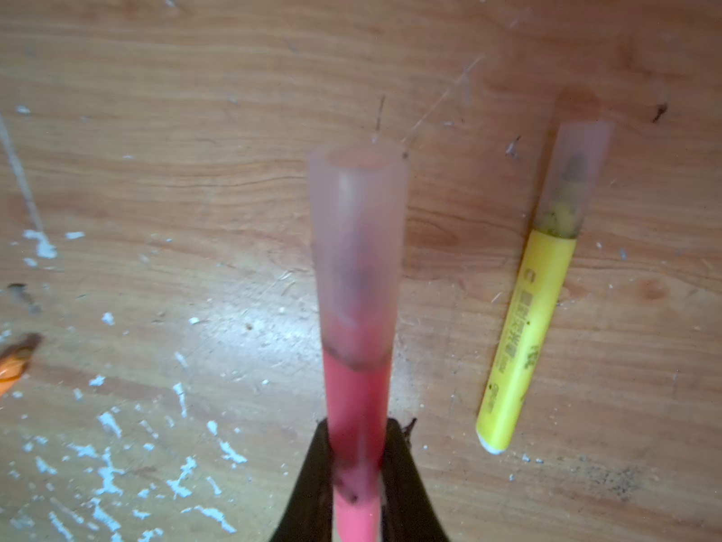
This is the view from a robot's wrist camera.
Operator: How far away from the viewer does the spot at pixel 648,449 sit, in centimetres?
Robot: I'd say 14.9 cm.
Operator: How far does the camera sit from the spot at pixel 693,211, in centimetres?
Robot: 11.2 cm from the camera.
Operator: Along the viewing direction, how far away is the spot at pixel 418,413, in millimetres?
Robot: Close to 158 mm.
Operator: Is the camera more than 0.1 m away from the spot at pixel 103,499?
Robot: Yes.
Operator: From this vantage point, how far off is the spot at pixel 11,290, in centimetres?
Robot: 16.3 cm or so.
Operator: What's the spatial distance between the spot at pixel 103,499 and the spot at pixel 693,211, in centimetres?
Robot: Roughly 36.6 cm.
